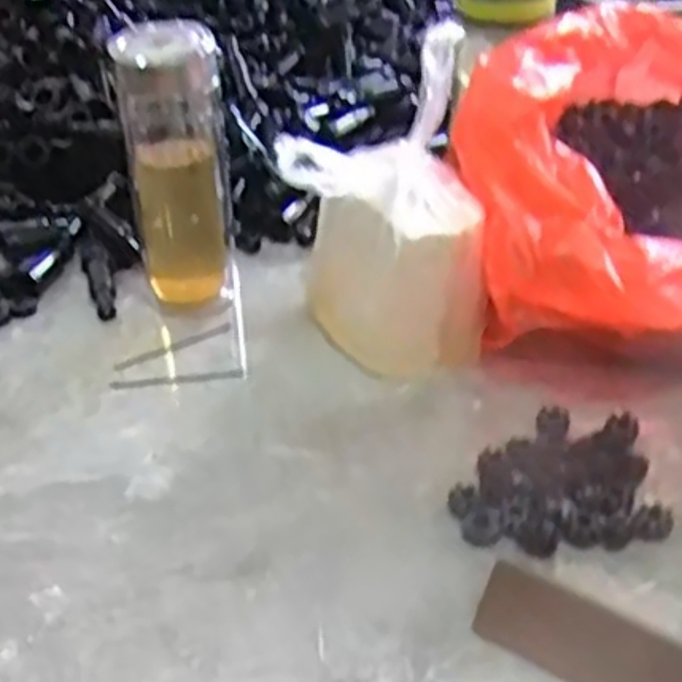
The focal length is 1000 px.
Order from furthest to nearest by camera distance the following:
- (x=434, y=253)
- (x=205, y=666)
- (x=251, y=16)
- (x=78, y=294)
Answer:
(x=251, y=16) > (x=78, y=294) > (x=434, y=253) > (x=205, y=666)

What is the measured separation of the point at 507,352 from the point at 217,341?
0.189 metres

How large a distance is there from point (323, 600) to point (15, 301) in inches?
13.45

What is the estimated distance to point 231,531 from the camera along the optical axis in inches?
20.44

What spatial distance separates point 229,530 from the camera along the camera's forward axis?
520 millimetres

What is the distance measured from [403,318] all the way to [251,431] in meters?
0.116

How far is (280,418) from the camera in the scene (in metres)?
0.588

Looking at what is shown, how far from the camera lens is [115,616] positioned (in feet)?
1.557

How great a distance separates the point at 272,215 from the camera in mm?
763

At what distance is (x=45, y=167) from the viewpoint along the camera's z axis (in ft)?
2.582

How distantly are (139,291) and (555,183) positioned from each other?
292mm

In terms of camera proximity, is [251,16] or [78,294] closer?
[78,294]

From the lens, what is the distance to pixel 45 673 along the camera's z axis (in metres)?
0.449

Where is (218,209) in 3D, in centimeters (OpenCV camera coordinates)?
(-8.1, -8.7, 66.8)

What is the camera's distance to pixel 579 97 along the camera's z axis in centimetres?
75.7

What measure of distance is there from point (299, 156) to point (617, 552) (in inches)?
10.55

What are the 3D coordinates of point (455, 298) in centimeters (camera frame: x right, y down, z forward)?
(6.9, -2.6, 61.0)

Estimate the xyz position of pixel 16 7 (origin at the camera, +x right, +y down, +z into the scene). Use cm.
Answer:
(-30.1, -30.9, 94.0)

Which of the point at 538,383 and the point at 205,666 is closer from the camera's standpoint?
the point at 205,666

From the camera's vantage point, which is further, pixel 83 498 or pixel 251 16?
pixel 251 16

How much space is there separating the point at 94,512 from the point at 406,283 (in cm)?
22.4

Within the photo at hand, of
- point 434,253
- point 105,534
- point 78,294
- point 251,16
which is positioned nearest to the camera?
point 105,534

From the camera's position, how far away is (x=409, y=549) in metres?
0.507
